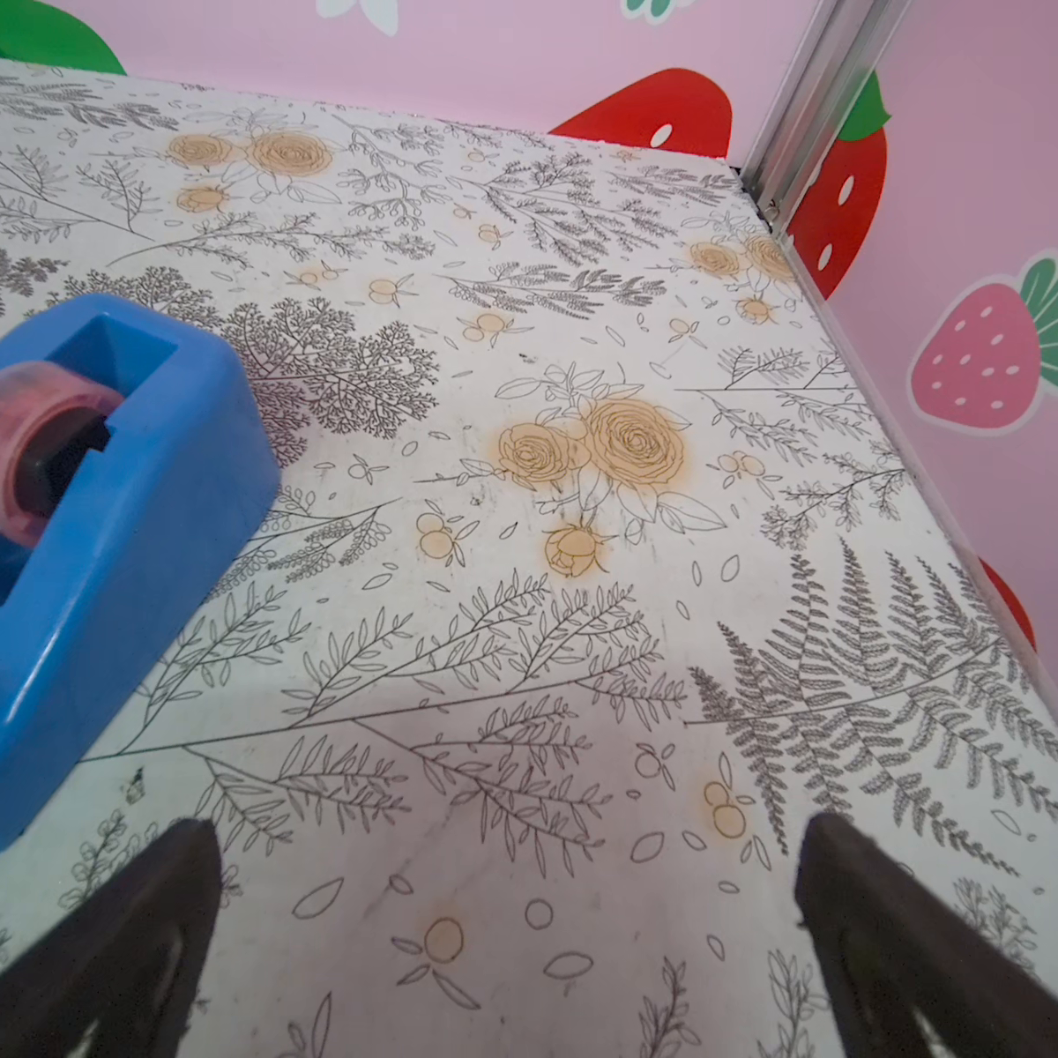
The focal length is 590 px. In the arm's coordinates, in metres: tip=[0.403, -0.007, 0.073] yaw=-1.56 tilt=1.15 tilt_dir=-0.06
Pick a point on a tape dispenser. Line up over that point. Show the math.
Tape dispenser: at (33, 567)
Spot straight below the gripper: (464, 911)
Gap right in the picture ≈ -0.098 m
Gap up in the picture ≈ 0.049 m
Picture right, in the arm's axes = (cos(yaw), sin(yaw)) = (cos(-1.56), sin(-1.56)) = (0.011, -1.000)
Picture up, in the arm's axes = (-sin(yaw), cos(yaw)) = (1.000, 0.011)
Move = gap right × picture right + gap up × picture up = -0.098 × (0.011, -1.000) + 0.049 × (1.000, 0.011) = (0.048, 0.099) m
New position = tip + move = (0.403, -0.007) + (0.048, 0.099) = (0.451, 0.092) m
Distance to move = √(0.048² + 0.099²) = 0.110 m
Already lined up (within 0.02 m)? 0.110 ≥ 0.02, so no
